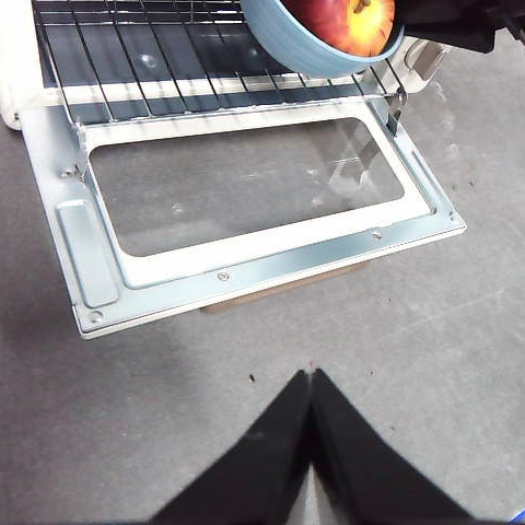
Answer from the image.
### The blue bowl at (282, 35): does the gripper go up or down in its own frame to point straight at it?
up

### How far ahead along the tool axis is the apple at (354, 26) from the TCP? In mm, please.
roughly 251 millimeters

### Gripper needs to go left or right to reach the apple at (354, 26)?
right

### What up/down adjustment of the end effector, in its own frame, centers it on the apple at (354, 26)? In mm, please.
101 millimeters up

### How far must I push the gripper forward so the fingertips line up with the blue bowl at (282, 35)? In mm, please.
roughly 237 millimeters

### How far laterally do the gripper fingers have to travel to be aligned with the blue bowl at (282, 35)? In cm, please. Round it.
2 centimeters to the left

